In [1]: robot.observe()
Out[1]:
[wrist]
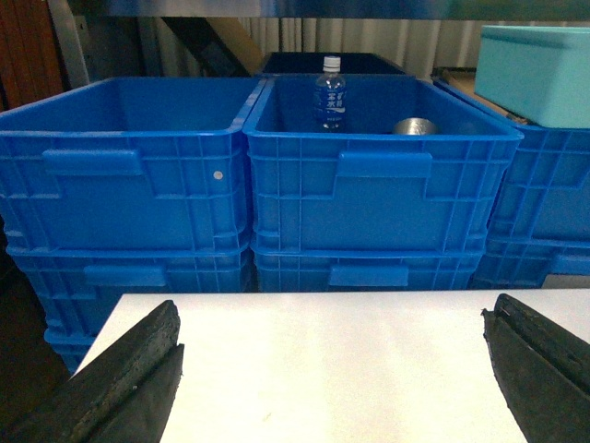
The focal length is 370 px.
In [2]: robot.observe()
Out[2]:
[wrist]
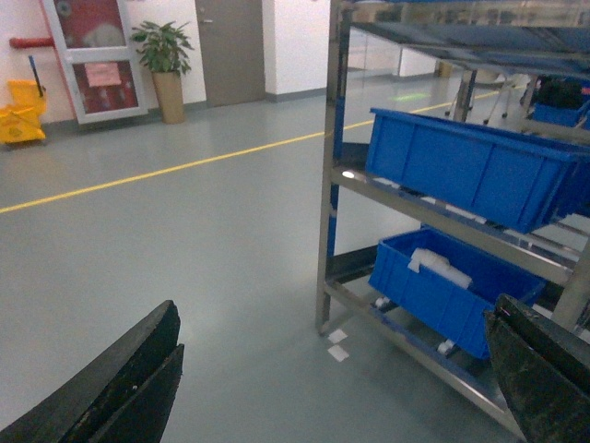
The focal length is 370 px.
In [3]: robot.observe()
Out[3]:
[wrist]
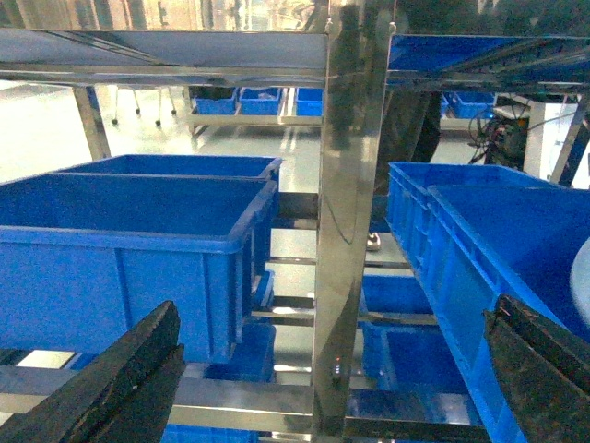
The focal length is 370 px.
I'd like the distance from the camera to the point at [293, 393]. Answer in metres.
0.434 meters
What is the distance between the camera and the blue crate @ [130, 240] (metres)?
0.395 meters
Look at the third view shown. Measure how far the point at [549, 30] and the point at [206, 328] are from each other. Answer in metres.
0.409 meters
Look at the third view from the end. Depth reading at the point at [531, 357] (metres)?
0.083 meters
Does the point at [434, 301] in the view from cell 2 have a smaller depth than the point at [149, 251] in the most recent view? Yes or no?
no
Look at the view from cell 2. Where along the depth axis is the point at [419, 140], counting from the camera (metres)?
0.889 meters
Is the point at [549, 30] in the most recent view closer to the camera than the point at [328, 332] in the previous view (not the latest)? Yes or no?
yes
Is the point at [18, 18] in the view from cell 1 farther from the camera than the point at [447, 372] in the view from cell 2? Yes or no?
no
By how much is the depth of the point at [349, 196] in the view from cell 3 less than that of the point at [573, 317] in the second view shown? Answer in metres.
0.404 meters
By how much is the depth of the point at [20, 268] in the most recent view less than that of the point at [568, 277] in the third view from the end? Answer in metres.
0.117 meters
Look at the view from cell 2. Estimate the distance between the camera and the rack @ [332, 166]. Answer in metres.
1.047 meters
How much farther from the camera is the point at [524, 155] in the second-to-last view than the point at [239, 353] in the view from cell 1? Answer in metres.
0.316 meters
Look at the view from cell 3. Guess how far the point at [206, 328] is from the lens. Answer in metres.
0.432 meters
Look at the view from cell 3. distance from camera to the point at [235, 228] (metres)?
0.429 meters
